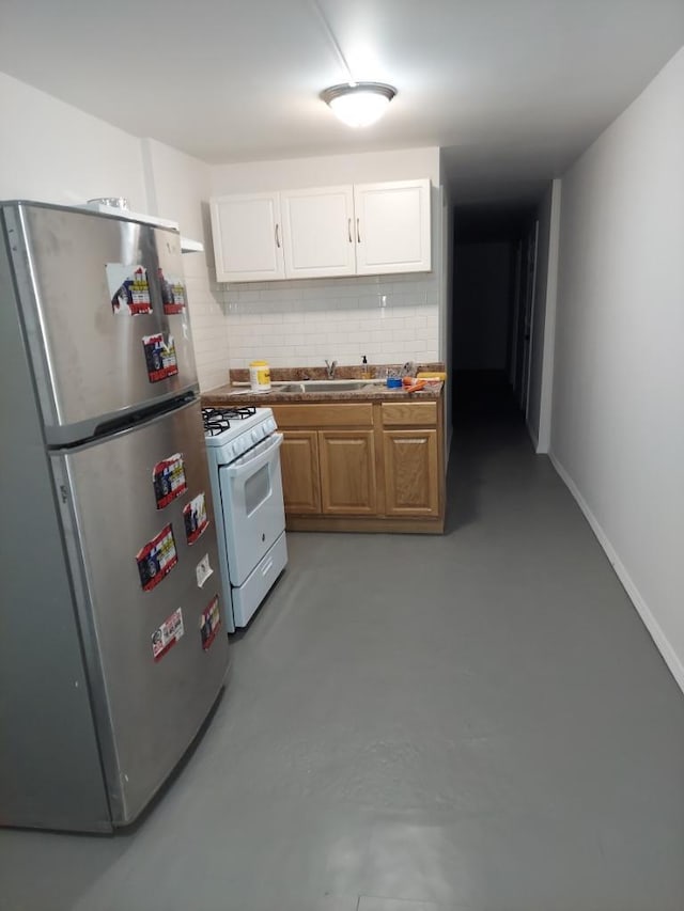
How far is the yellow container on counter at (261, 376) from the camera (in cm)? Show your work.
Edges: (260, 360), (260, 391)
Real size ≈ 20.8 cm
Size in the image = 391 - 360 = 31 px
Focal length ≈ 590 px
Distance from the camera = focal length * real size / size in the image = 590 * 20.8 / 31 = 395.9 cm
